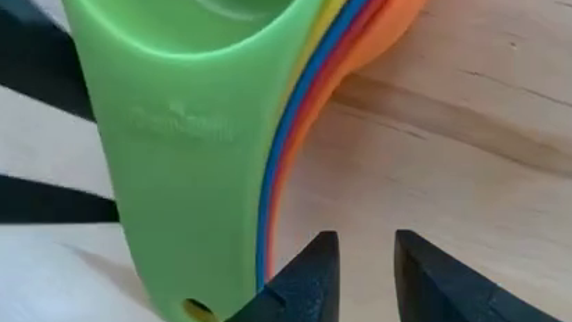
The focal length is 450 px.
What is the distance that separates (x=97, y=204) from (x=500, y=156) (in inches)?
4.37

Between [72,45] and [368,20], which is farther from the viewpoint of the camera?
[72,45]

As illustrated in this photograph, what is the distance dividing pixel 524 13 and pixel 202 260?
0.348ft

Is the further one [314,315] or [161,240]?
[161,240]

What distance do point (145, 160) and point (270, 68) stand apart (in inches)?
1.42

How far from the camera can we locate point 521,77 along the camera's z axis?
0.396 feet

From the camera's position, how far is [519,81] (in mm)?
121

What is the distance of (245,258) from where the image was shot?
0.10 m

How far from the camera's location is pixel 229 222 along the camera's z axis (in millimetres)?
96

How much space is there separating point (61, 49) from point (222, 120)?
51mm

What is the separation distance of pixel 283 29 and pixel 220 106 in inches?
0.74

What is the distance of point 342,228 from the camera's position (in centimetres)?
15.0

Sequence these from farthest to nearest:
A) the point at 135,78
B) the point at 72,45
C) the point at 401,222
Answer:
the point at 401,222 > the point at 72,45 > the point at 135,78

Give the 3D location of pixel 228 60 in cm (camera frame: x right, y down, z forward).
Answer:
(-1.0, -1.8, 8.2)

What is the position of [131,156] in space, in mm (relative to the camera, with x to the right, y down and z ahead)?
(-33, -1, 99)

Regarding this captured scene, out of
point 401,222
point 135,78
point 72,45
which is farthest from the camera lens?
point 401,222

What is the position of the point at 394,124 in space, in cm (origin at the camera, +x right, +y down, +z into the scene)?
(3.4, -1.1, 13.7)

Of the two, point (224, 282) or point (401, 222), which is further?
point (401, 222)

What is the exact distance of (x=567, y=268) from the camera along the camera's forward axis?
0.12 meters

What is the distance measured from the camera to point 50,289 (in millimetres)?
213

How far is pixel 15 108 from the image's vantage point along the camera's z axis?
0.656ft

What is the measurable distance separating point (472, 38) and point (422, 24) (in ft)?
0.05

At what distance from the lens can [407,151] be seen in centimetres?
13.7
